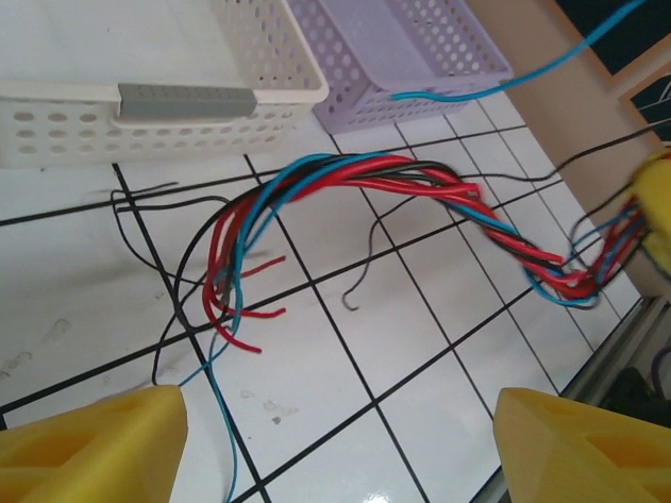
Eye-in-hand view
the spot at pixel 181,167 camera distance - 12.2 inches
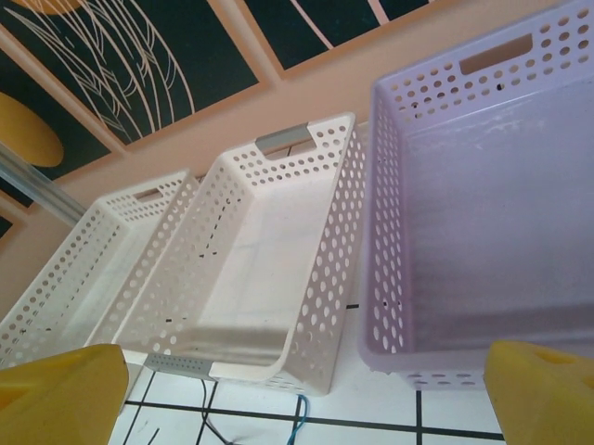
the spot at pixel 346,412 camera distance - 11.2 inches
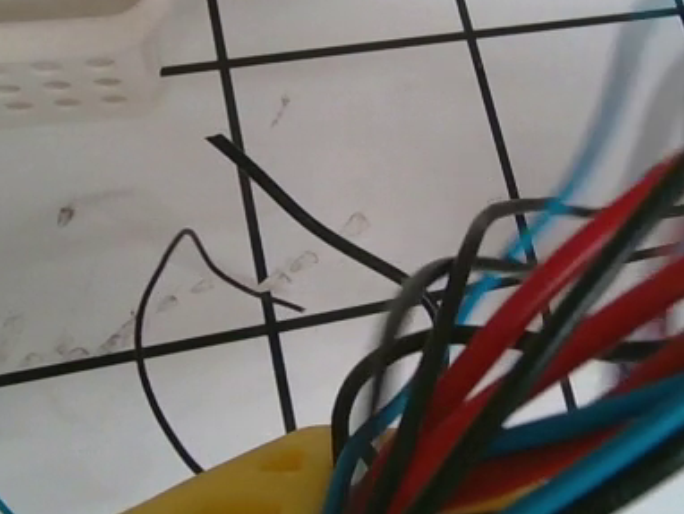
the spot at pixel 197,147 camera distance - 10.0 inches
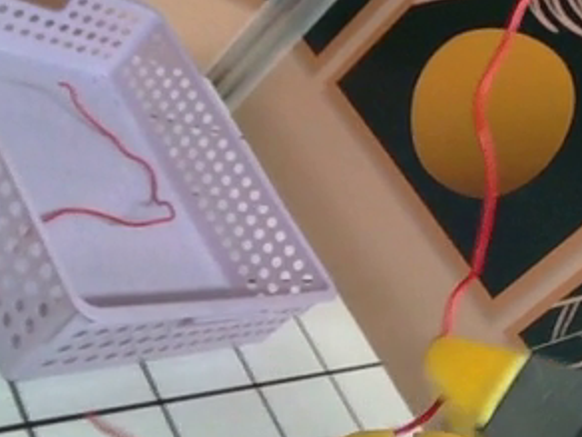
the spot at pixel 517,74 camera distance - 30.6 inches
